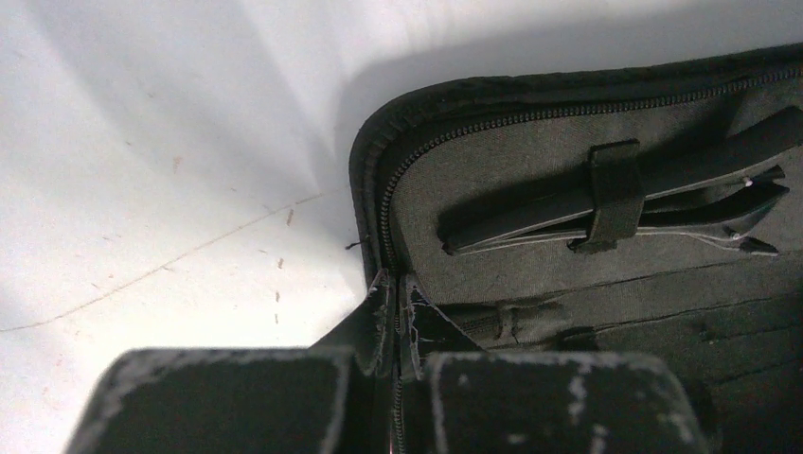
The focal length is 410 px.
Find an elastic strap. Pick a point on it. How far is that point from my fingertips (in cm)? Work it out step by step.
Where the fingertips would meet: pixel (400, 279), depth: about 14.9 cm
Elastic strap: pixel (615, 194), depth: about 13.0 cm
Forward = object depth - fingertip depth = 13.0 - 14.9 = -1.9 cm
Right of the fingertips: about 6.9 cm
Down from the fingertips: about -3.0 cm
Straight-line distance = sqrt(forward^2 + right^2 + down^2) = sqrt((-1.9)^2 + 6.9^2 + (-3.0)^2) = 7.8 cm
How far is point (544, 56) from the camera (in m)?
0.122
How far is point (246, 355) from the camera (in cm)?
3.4
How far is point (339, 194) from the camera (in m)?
0.136
